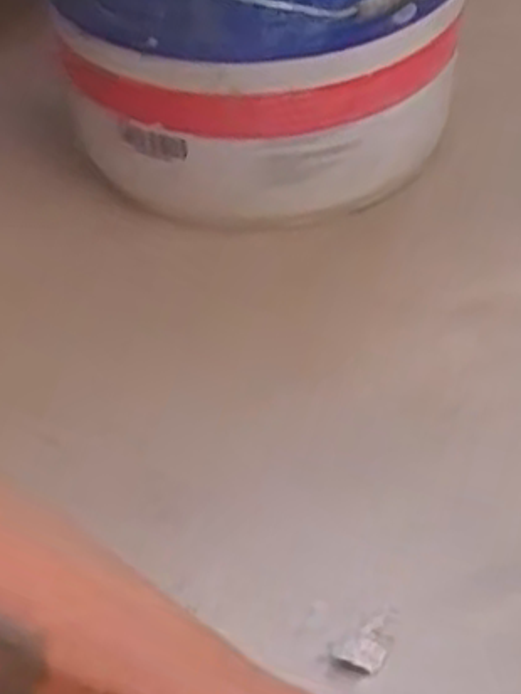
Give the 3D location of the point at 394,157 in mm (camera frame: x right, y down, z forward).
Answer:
(84, -121, 699)

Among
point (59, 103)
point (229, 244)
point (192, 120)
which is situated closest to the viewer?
point (192, 120)

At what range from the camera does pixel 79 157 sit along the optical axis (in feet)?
2.488

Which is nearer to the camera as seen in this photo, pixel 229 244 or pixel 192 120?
pixel 192 120

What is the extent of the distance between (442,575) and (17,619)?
31.8 cm

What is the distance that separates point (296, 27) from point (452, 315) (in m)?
0.197

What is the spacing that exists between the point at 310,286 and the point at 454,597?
0.769ft

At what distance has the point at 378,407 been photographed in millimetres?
626

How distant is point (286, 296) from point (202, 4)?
194mm

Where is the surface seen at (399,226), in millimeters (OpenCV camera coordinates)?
(90, -80, 724)

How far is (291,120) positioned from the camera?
64.0 centimetres

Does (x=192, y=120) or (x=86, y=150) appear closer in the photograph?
(x=192, y=120)

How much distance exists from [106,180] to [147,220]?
45mm

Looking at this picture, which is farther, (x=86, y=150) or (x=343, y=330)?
(x=86, y=150)

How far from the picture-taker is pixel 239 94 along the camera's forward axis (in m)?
0.626

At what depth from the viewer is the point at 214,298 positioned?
69.3 cm

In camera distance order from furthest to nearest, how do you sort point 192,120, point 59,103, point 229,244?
point 59,103, point 229,244, point 192,120

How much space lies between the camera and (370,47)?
623 millimetres

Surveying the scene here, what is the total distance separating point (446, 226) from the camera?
72.6 centimetres

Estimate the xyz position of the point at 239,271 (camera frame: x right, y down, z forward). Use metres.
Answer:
(-0.013, -0.048, 0.700)

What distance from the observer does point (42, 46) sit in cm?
81.3

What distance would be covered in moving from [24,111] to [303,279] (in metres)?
0.284

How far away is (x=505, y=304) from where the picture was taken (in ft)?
2.222
